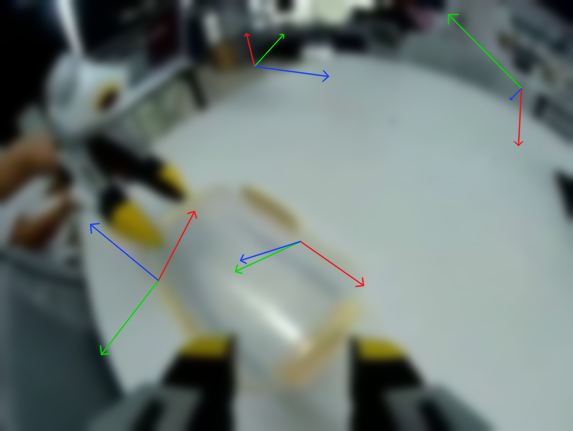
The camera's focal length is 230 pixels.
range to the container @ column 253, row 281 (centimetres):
22.3
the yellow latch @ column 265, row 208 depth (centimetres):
28.5
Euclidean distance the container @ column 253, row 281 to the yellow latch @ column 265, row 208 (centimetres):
9.8
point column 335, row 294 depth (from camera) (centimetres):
19.9
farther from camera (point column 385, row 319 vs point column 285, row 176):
point column 285, row 176
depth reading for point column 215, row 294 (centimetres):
22.1
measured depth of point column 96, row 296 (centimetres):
24.7
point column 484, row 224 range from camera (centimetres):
20.8
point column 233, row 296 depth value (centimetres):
21.7
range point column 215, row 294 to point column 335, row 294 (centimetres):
12.2
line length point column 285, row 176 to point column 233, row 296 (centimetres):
17.5
